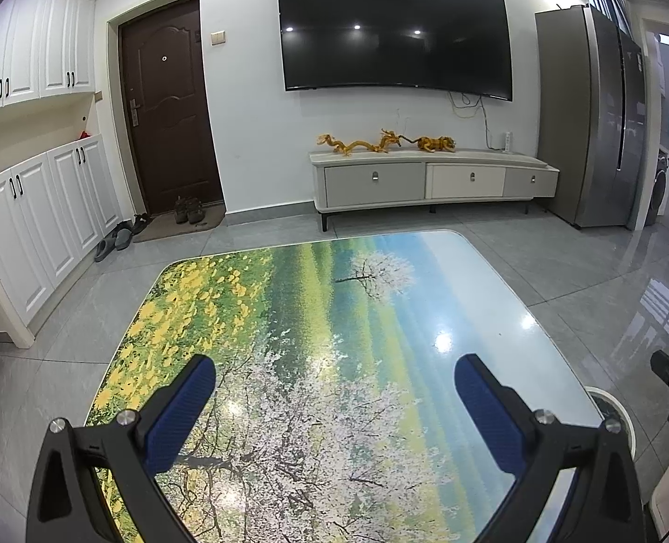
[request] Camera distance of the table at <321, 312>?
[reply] 37 cm
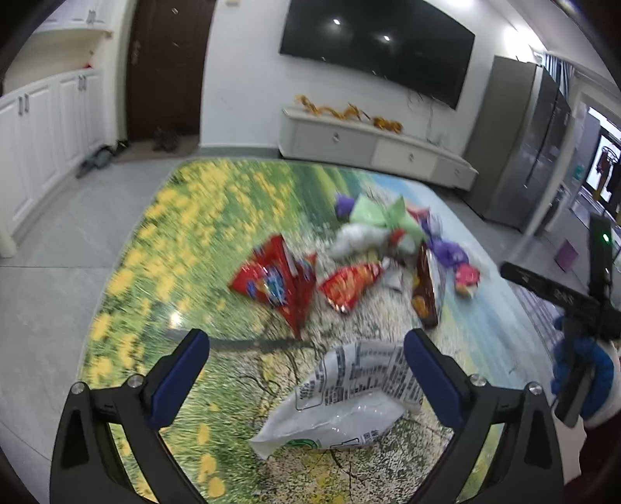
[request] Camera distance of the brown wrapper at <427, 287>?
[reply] 23 cm
